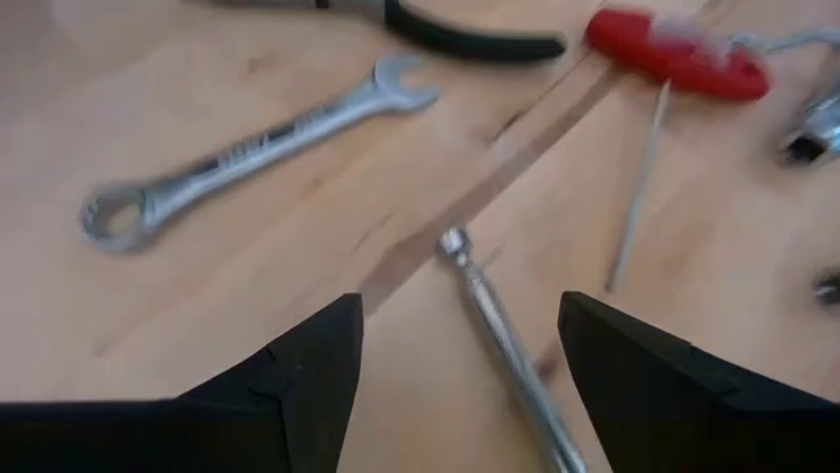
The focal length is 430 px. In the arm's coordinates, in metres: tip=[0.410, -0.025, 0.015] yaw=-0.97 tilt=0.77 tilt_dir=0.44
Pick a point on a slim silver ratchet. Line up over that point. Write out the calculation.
Slim silver ratchet: at (505, 334)
Going straight down, the gripper lands at: (444, 332)
Error right in the image ~ 0.017 m
Error up in the image ~ -0.001 m
Image right, in the arm's axes = (cos(yaw), sin(yaw)) = (cos(-0.97), sin(-0.97)) = (0.565, -0.825)
Image up, in the arm's axes = (-sin(yaw), cos(yaw)) = (0.825, 0.565)
Move = error right * image right + error up * image up = 0.017 * (0.565, -0.825) + (-0.001) * (0.825, 0.565) = (0.009, -0.015) m
New position = tip + move = (0.410, -0.025) + (0.009, -0.015) = (0.419, -0.040) m
Distance to move = sqrt(0.009**2 + (-0.015)**2) = 0.017 m
Lined up already (within 0.02 m)? 0.017 < 0.02, so yes
